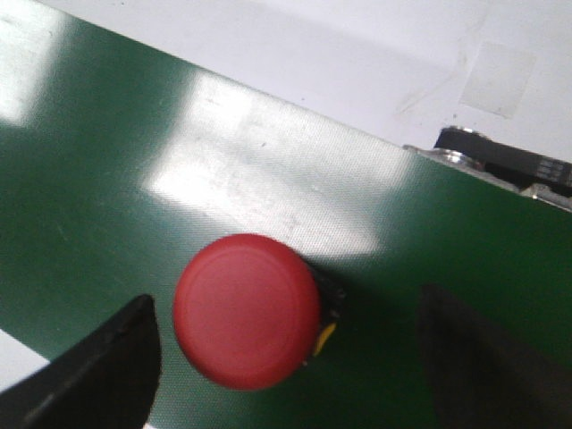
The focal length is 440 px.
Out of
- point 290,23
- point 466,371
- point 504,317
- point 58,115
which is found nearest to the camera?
point 466,371

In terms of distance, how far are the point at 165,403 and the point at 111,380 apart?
4.02 inches

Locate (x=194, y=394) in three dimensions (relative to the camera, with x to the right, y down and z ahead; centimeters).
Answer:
(-3.8, 7.6, 17.6)

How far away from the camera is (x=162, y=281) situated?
18.6cm

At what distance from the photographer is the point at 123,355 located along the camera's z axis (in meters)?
0.093

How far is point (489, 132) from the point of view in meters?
0.241

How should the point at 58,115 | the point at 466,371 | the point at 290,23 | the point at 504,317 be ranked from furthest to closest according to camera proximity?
the point at 290,23
the point at 58,115
the point at 504,317
the point at 466,371

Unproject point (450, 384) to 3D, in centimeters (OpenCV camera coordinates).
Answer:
(3.6, 4.0, 9.8)

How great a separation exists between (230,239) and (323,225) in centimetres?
6.8

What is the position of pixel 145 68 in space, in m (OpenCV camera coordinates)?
(-0.066, -0.063, 0.202)

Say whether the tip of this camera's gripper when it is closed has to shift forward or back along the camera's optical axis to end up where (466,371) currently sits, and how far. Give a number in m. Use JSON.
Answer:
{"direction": "back", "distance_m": 0.027}

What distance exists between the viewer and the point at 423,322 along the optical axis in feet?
0.367

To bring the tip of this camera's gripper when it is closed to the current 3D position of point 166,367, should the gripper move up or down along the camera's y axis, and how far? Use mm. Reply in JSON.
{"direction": "down", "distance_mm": 35}

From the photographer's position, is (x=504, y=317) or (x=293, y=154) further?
(x=293, y=154)

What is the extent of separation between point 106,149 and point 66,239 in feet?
0.144

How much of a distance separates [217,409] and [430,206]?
116 mm

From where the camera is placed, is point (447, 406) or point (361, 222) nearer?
point (447, 406)

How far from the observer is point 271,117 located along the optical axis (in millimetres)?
187

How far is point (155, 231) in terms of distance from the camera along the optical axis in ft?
0.622

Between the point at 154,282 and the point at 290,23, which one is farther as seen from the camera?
the point at 290,23

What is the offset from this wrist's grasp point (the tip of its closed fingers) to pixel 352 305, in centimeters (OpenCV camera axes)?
(2.4, 0.7, 5.3)

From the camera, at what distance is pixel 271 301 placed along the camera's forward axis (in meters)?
0.108

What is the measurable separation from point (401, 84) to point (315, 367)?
166 millimetres

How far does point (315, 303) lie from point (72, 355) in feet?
0.182

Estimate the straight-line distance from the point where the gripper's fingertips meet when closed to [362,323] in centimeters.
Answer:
6.0

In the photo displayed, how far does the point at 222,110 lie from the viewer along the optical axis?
192 millimetres

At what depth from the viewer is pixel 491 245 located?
165mm
